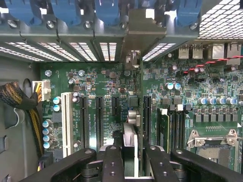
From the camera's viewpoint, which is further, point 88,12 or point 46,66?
point 46,66

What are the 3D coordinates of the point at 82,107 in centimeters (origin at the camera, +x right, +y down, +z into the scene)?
(-4.9, 1.8, 19.2)

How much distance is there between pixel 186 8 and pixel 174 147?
0.180 meters

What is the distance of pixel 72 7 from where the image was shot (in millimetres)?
71

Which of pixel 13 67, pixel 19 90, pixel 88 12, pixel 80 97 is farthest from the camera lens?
pixel 80 97

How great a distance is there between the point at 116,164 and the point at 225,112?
0.192m

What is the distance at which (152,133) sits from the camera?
20.2 centimetres

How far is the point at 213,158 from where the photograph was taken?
0.683ft

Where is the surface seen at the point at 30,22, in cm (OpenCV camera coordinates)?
(-4.7, -3.7, 7.7)

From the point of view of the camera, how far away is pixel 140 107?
122mm

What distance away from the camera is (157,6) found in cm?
8.4

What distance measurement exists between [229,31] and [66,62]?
179 mm

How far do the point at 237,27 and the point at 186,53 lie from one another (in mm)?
58

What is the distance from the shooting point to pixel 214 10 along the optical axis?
9.8 centimetres

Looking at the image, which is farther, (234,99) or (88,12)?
(234,99)

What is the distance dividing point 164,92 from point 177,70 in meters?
0.035

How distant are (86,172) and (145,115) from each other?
0.376ft

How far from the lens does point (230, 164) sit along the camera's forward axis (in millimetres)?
211

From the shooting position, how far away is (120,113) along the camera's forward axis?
19.9cm

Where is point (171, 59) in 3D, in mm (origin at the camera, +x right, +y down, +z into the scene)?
(67, -44, 197)

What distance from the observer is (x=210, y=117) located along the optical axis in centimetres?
19.9

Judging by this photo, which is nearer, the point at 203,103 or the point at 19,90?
the point at 19,90

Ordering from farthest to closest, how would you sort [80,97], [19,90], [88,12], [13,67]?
[80,97], [13,67], [19,90], [88,12]
